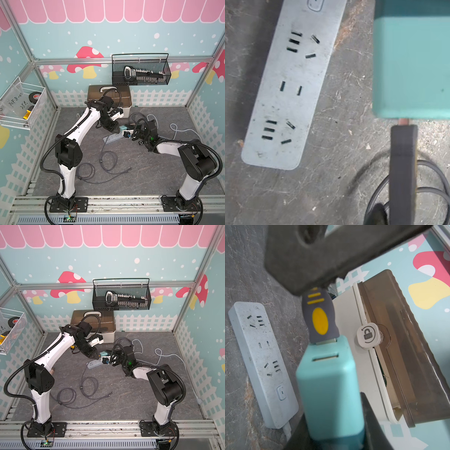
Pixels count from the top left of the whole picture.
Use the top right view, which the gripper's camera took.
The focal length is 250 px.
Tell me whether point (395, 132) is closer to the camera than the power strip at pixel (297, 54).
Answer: Yes.
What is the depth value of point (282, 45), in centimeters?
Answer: The camera is 21.6 centimeters from point (282, 45).
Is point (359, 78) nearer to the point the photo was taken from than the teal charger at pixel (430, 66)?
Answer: No.
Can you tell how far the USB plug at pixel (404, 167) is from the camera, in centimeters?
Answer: Close to 8.8 centimeters.
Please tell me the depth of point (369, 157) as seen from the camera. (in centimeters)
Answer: 27.4 centimeters or so.
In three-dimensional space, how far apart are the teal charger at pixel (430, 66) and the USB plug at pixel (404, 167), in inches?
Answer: About 1.4 inches, straight-line.
